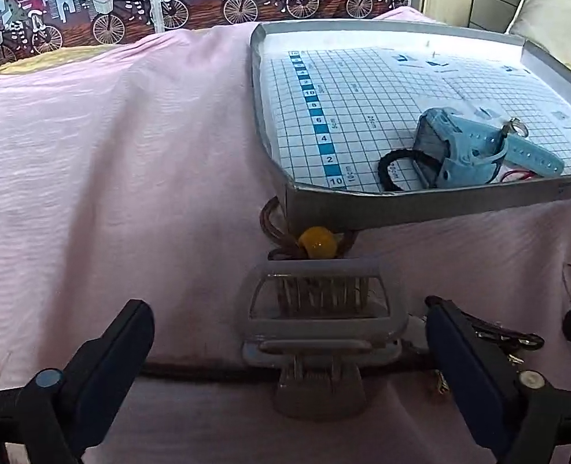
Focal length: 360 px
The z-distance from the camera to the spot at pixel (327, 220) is 6.8 inches.
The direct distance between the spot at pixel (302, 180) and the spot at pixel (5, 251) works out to 7.1 inches.
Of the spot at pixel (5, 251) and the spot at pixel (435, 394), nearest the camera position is the spot at pixel (435, 394).
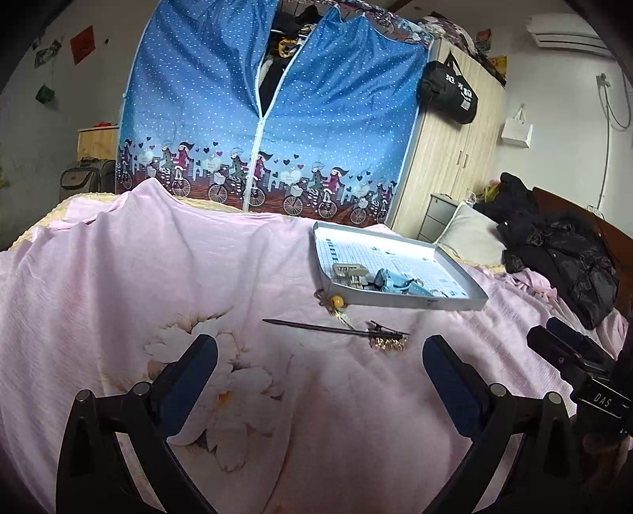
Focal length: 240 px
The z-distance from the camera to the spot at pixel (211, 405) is 5.2 inches.
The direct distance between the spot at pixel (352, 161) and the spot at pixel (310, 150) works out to 8.3 inches.
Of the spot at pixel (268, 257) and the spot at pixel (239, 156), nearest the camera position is the spot at pixel (268, 257).
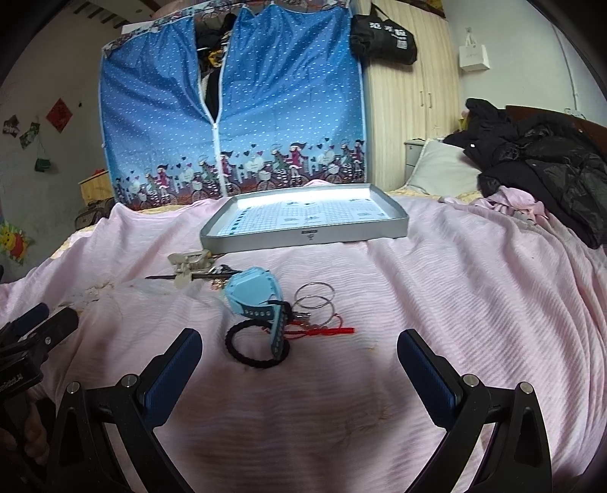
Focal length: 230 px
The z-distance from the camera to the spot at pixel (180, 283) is 11.4 inches.
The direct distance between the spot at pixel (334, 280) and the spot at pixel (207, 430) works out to 8.3 inches.
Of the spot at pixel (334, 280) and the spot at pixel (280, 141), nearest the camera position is the spot at pixel (334, 280).
